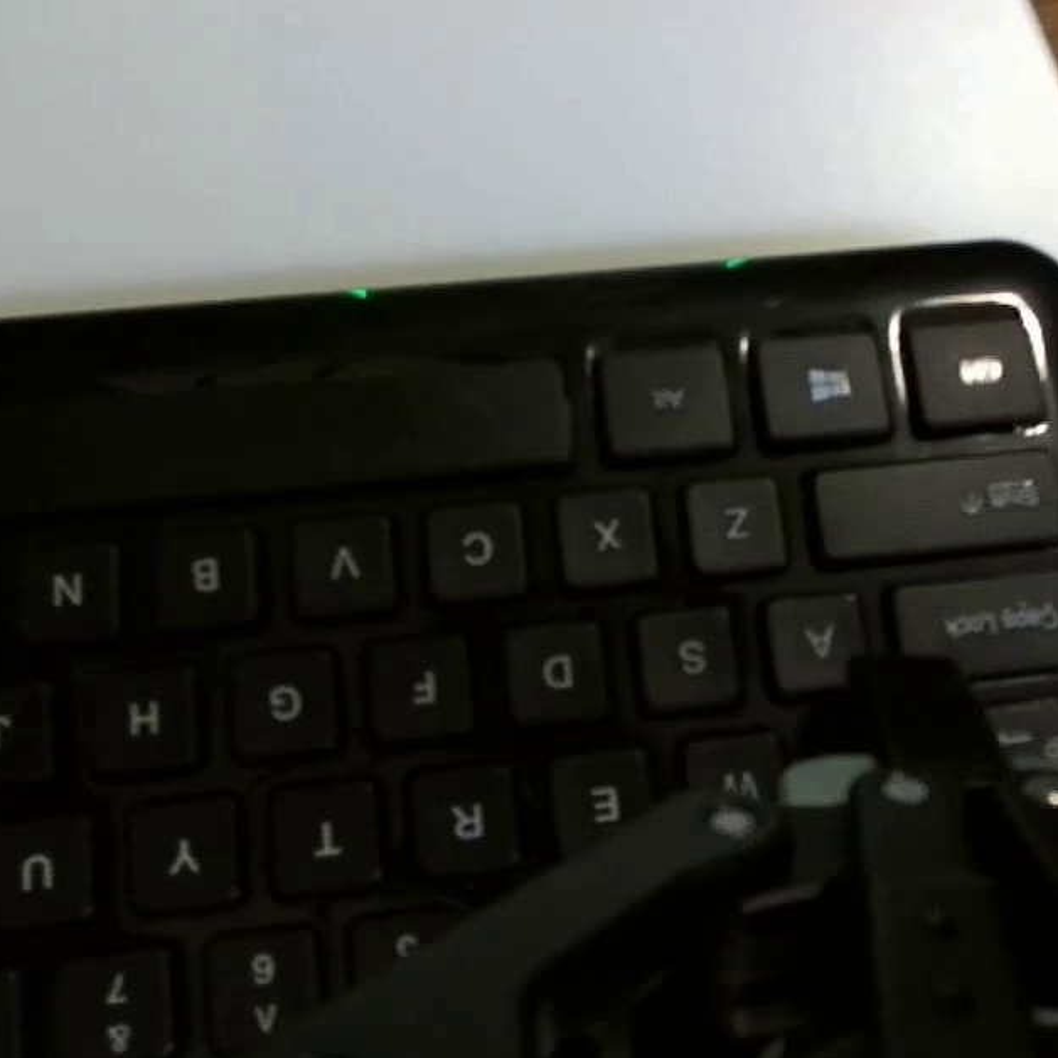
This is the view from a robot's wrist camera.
**Planning a pinch grasp on the key: how wide is it? Tell me briefly.**
Looks like 1.3 cm.

